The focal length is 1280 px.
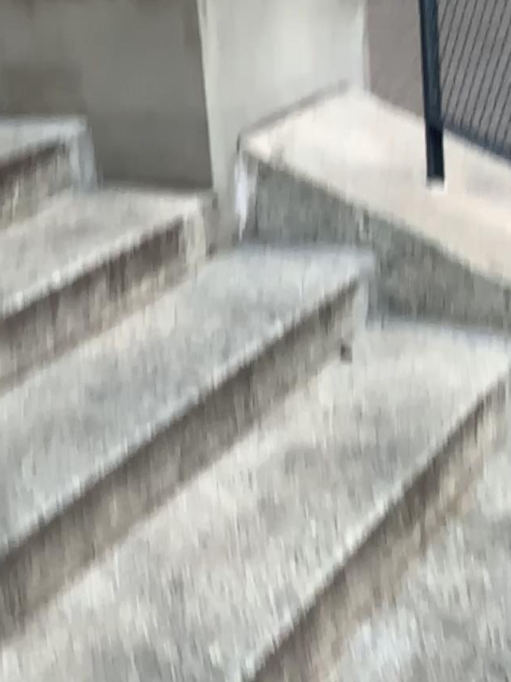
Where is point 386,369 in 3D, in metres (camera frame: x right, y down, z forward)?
(0.25, 0.05, 2.48)

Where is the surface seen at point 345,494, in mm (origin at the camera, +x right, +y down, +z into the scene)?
(137, 237, 2032)

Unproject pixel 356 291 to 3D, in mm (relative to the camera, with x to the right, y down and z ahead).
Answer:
(200, -99, 2556)

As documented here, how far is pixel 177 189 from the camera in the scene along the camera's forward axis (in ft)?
8.92

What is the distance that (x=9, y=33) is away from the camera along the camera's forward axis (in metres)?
2.81

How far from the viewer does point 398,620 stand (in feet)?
6.44

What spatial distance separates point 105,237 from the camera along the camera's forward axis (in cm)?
243

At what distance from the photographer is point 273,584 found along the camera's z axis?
1.77 meters

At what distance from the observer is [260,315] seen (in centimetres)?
239

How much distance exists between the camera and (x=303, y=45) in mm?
3013

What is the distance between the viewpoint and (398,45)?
3.16 metres

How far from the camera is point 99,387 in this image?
2.11 m
